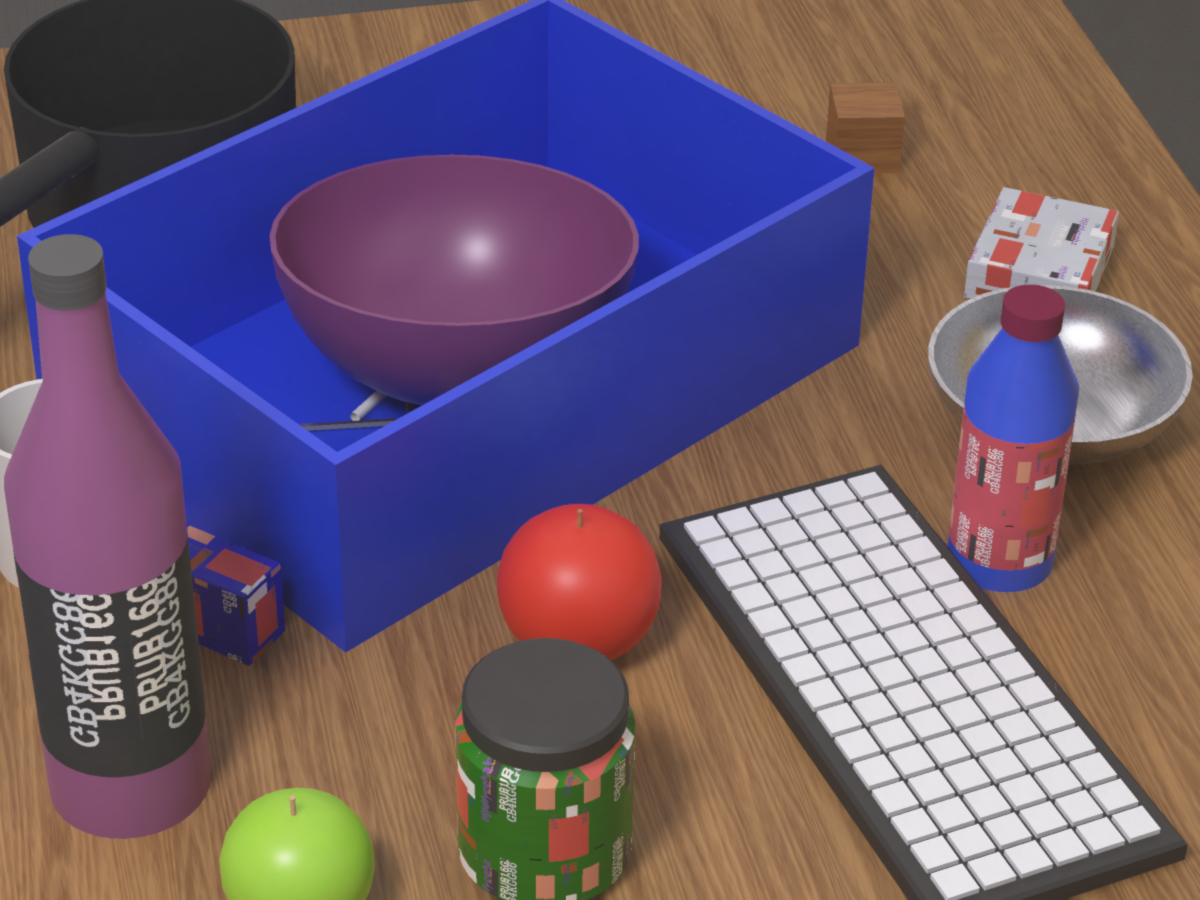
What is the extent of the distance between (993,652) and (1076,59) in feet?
1.998

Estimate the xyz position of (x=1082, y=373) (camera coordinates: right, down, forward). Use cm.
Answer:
(27.1, -4.3, 160.4)

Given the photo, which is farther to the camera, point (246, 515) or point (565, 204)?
point (565, 204)

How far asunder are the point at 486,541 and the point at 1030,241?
16.05 inches

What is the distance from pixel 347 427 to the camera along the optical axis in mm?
1557

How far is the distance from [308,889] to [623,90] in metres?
0.613

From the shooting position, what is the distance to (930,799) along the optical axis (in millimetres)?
1326

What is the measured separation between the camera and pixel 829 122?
5.856ft

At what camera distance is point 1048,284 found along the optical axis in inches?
64.69

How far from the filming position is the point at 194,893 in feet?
4.253

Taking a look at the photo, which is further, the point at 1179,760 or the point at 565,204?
the point at 565,204

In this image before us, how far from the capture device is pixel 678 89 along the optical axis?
1641 millimetres

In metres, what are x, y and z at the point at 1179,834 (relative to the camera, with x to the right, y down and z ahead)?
(0.267, 0.177, 1.317)

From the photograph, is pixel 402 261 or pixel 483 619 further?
pixel 402 261

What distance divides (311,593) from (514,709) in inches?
8.27

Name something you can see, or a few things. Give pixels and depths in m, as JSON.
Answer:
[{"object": "pot", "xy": [134, 92], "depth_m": 1.786}, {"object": "cube", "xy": [867, 123], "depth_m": 1.749}]

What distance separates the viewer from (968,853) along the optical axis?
1.299m

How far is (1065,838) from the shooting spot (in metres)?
1.308
